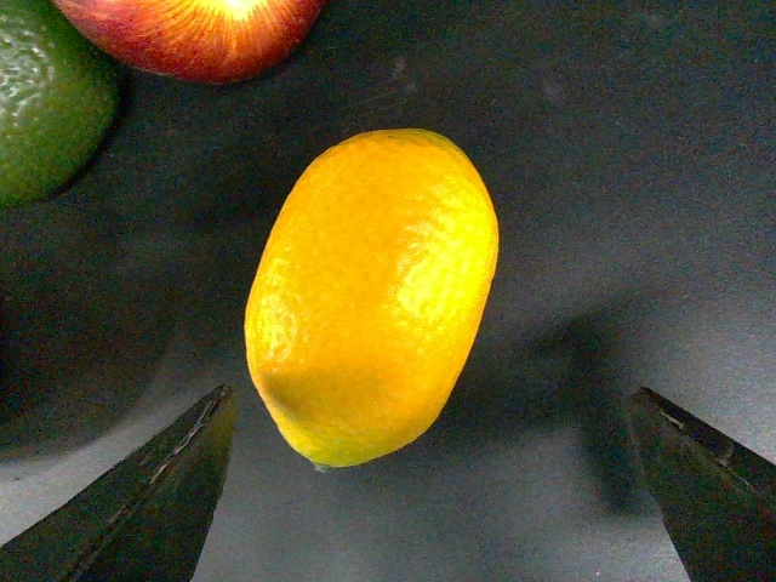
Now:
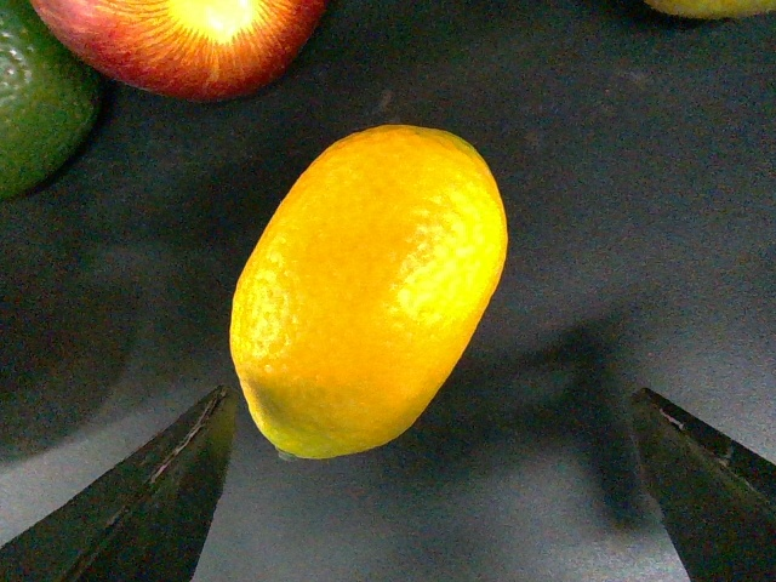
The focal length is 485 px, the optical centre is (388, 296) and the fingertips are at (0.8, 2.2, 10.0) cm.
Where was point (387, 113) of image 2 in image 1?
[401, 81]
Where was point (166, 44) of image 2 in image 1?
[185, 24]
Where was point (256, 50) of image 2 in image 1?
[271, 24]
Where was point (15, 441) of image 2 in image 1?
[63, 433]
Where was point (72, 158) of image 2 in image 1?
[95, 153]
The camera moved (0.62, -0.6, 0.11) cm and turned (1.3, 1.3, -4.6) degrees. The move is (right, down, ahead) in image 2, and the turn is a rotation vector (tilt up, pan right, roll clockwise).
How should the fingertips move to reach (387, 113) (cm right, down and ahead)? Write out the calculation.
Match in image 1: (401, 81)
Lens distortion: small
With the camera's turn undone = (401, 81) rotated by (-1.3, -1.3, 4.6) degrees = (407, 95)
Shift in x = 407 − 387 = 20 px
Pixels from centre = 407 − 388 = 19 px
Depth = (focal length × move right − pixels from centre × move ahead) / shift = (485 × 0.62 − 19 × 0.11) / 20 = (300.7 − 2.09) / 20 = 298.61 / 20 = 14.9 cm
Right of the camera = (x − centre x) × depth / focal length = (387 − 388) × 14.9 / 485 = 0.0 cm
Down from the camera = (y − centre y) × depth / focal length = (113 − 296) × 14.9 / 485 = -5.6 cm
From the fingertips = (right, down, depth) − fingertips = (0.0, -5.6, 14.9) − (0.8, 2.2, 10.0) = (-0.8, -7.8, 4.9) cm
Is that point where the fingertips would close? no
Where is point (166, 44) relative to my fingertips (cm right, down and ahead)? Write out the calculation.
Match in image 1: (185, 24)
Lens distortion: small
With the camera's turn undone = (185, 24) rotated by (-1.3, -1.3, 4.6) degrees = (197, 20)
Shift in x = 197 − 166 = 31 px
Pixels from centre = 197 − 388 = -191 px
Depth = (focal length × move right − pixels from centre × move ahead) / shift = (485 × 0.62 − (-191) × 0.11) / 31 = (300.7 − (-21.01)) / 31 = 321.71 / 31 = 10.4 cm
Right of the camera = (x − centre x) × depth / focal length = (166 − 388) × 10.4 / 485 = -4.8 cm
Down from the camera = (y − centre y) × depth / focal length = (44 − 296) × 10.4 / 485 = -5.4 cm
From the fingertips = (right, down, depth) − fingertips = (-4.8, -5.4, 10.4) − (0.8, 2.2, 10.0) = (-5.6, -7.6, 0.4) cm
Is that point where the fingertips would close? no
